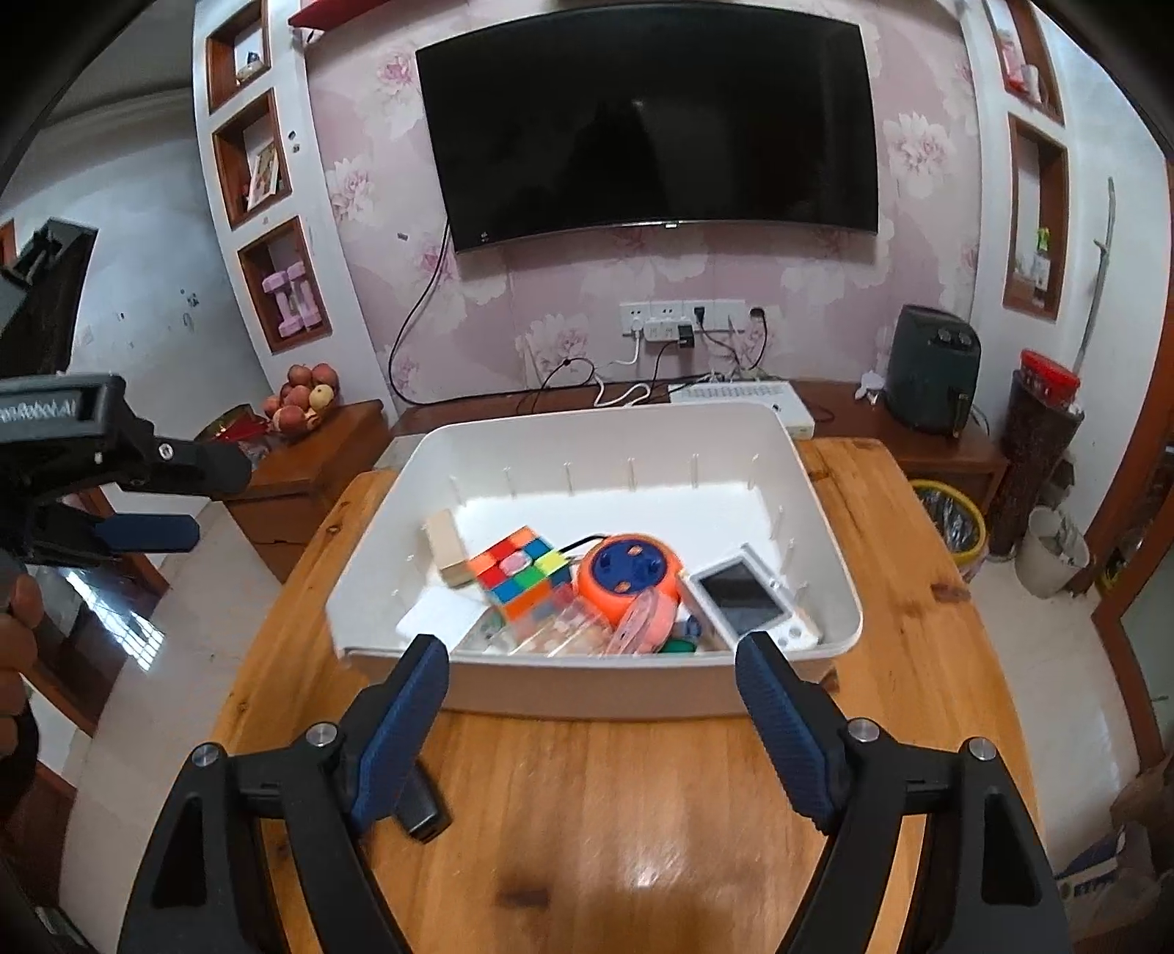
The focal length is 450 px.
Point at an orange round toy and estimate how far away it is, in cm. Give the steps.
Pixel: (617, 568)
Opposite edges: (580, 595), (675, 554)
Size in pixels = sqrt((675 - 580)^2 + (595 - 554)^2) = 103 px
Real size ≈ 7.1 cm
Distance = focal length * real size / size in pixels = 450 * 7.1 / 103 = 31.0 cm
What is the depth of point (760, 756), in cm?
23.0
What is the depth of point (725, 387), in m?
1.072
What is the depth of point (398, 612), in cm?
32.0
